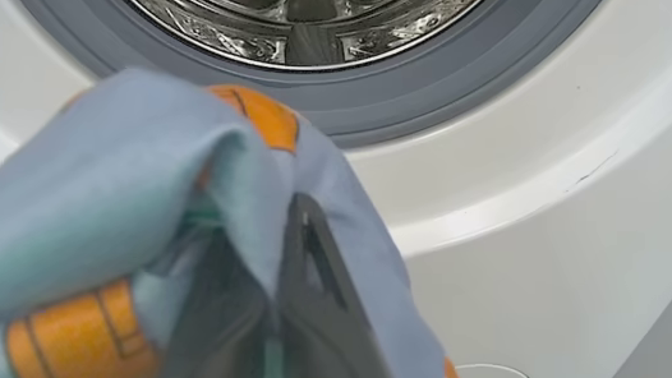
I want to know how far point 520,33 is from point 645,28. I need it in centimetres.
=> roughly 6.4 centimetres
How far does the camera sit from point 645,28 (centimetres)?
=> roughly 32.8 centimetres
State how much farther from the camera point 506,235 is than point 631,72. I need it in centimetres.
=> roughly 5.2 centimetres
